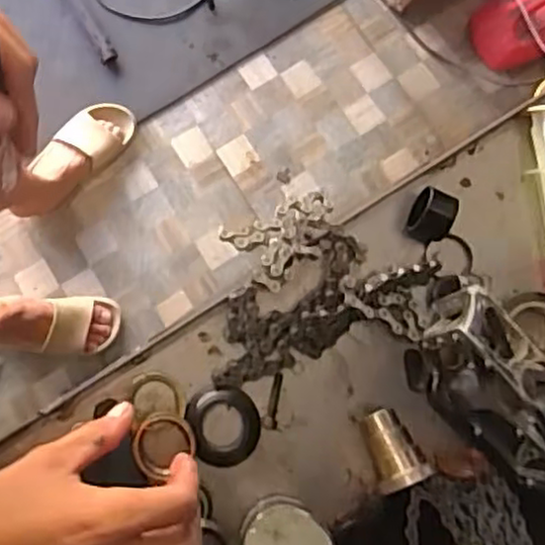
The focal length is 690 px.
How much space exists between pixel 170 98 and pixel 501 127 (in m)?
0.969

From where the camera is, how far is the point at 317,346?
50.8cm

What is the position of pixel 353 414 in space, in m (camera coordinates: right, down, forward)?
(0.050, 0.091, 0.506)

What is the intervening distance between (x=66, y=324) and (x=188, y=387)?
86.5 cm

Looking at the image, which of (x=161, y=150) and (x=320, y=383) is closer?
(x=320, y=383)

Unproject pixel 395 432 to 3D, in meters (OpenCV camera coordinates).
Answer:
(0.074, 0.096, 0.485)

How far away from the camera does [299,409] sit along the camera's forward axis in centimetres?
50.1

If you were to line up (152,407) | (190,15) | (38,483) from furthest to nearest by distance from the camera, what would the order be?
(190,15) → (152,407) → (38,483)

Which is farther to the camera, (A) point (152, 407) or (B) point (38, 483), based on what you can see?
(A) point (152, 407)

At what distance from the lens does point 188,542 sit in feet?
1.338

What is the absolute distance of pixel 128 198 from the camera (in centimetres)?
132.8

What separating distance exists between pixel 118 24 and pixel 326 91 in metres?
0.460

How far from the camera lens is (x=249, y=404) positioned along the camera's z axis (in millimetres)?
498

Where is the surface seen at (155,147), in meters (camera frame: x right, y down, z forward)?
(-0.239, -0.255, 1.375)

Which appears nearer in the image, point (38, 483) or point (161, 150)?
point (38, 483)

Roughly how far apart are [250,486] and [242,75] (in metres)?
1.064

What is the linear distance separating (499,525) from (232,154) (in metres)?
0.950

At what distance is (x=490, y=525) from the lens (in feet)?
1.656

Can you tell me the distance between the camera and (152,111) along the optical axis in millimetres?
1387

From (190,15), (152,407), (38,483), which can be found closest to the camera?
(38,483)

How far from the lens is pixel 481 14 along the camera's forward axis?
4.409 feet

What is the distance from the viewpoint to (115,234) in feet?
4.404

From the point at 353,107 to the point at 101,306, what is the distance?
0.651 metres
